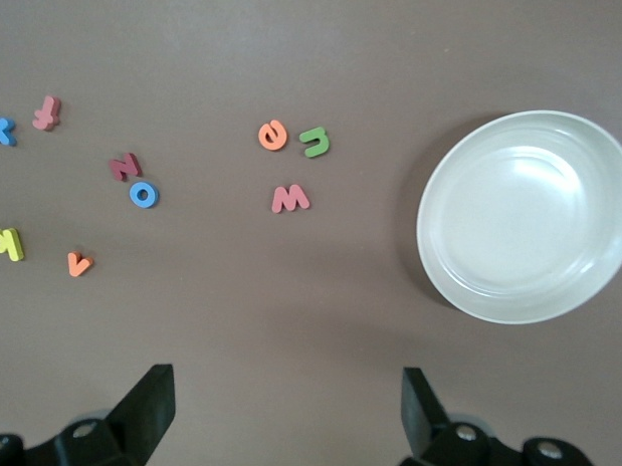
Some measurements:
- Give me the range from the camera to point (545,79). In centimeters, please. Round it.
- 34 cm
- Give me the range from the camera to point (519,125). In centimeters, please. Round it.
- 34 cm
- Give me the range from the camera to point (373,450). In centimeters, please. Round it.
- 44 cm
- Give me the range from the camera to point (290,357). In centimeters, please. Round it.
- 42 cm
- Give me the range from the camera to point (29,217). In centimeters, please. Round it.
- 40 cm
